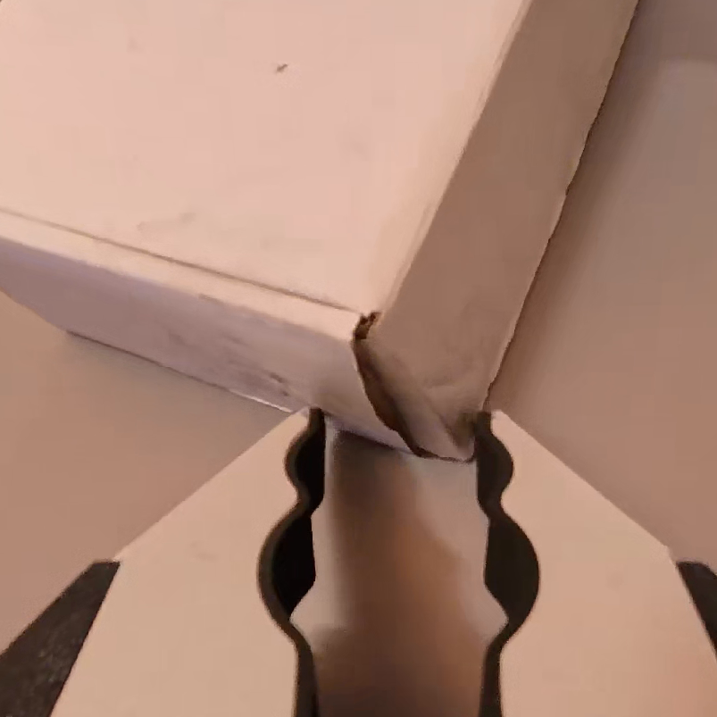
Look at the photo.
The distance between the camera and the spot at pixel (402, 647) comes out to 5.4 in.
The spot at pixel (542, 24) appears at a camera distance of 5.4 in.
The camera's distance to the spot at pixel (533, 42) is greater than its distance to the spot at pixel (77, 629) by 2.1 in.
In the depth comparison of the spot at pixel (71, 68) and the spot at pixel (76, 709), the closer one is the spot at pixel (76, 709).
